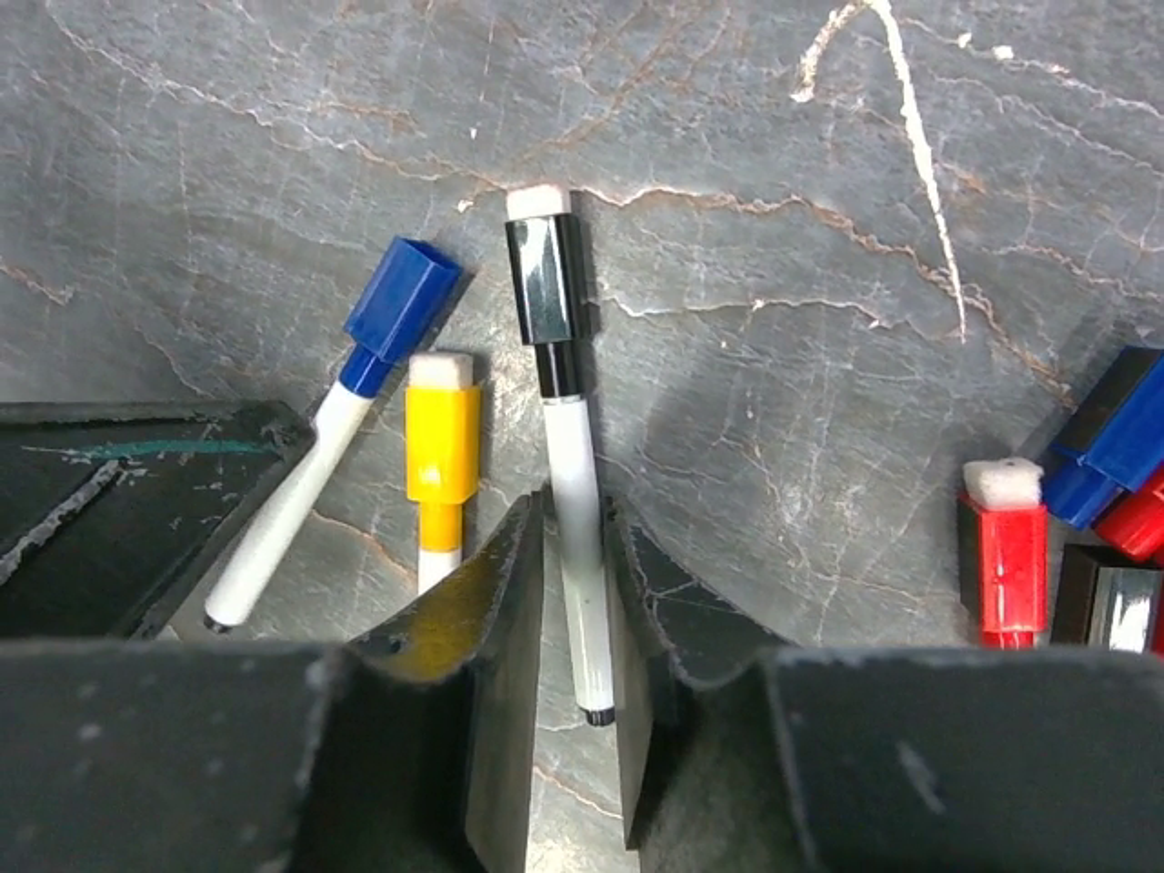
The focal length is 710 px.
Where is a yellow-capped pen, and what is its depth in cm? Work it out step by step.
Pixel: (442, 399)
Endpoints: (408, 472), (477, 472)
Span in pixels = 477 - 408 = 69 px
True span ≈ 1.4 cm
Distance = focal length * true span / span in pixels = 710 * 1.4 / 69 = 14.4 cm
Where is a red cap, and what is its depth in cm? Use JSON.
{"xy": [1133, 526], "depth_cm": 12.7}
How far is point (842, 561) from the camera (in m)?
0.146
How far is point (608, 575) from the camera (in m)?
0.138
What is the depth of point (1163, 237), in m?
0.126
